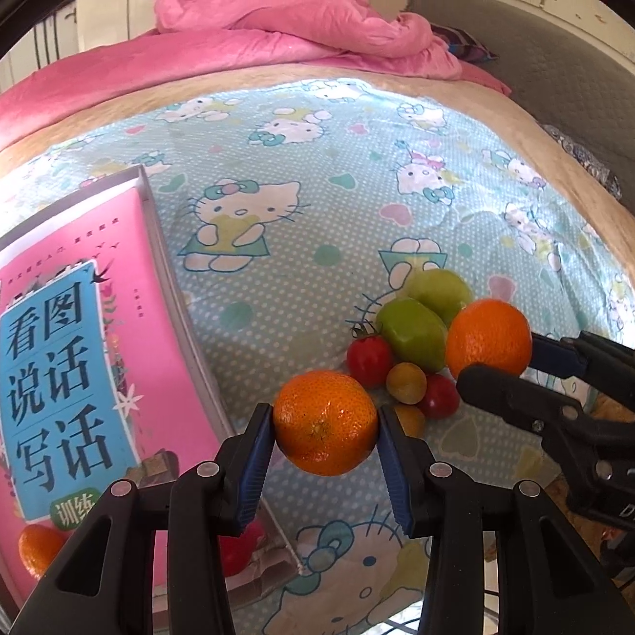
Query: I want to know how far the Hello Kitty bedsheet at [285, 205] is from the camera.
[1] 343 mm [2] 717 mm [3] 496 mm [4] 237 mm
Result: 4
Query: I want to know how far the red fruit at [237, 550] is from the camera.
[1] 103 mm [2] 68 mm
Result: 1
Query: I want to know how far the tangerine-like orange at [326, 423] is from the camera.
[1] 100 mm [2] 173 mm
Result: 1
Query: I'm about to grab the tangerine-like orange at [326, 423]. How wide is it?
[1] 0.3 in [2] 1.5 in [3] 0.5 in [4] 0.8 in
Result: 2
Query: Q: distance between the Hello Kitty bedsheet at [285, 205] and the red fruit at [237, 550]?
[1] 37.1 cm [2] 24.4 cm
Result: 2
